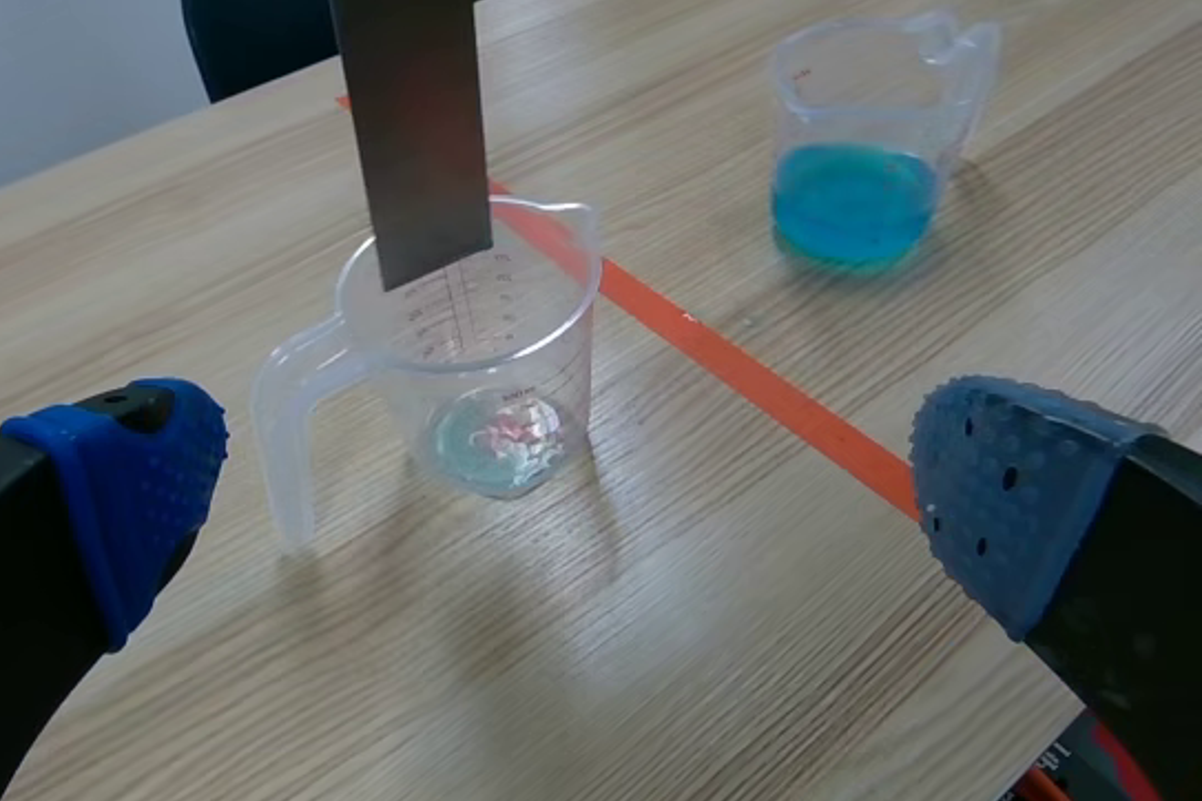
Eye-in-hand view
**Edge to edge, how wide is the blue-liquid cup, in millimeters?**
78 millimeters.

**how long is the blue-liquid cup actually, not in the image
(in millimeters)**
115 millimeters.

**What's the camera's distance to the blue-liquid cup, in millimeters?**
371 millimeters.

